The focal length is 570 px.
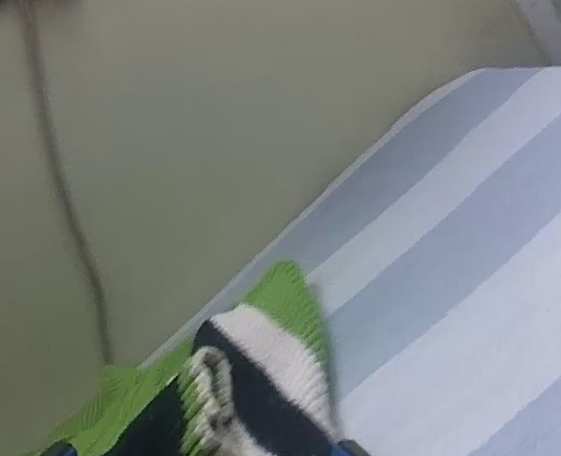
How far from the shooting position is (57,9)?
317 millimetres

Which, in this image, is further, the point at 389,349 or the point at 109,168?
the point at 109,168

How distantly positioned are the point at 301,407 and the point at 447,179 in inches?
5.25

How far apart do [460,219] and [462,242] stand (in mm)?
17

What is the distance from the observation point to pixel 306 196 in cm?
38.0

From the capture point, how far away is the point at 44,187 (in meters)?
0.343

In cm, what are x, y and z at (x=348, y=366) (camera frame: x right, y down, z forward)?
(2.6, 5.0, 20.4)

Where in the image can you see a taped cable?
(45, 127)

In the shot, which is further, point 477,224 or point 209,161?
point 209,161

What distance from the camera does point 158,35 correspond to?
33.7 centimetres

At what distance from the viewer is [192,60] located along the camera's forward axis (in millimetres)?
345

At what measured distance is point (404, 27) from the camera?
14.61 inches

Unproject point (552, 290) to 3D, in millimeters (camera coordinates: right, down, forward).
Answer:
(83, 16, 159)

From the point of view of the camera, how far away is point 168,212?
14.37 inches

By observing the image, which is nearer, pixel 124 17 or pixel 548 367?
pixel 548 367

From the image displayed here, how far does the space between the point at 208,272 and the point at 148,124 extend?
105 mm

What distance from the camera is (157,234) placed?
0.367 m

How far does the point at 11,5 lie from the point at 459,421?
1.087 ft
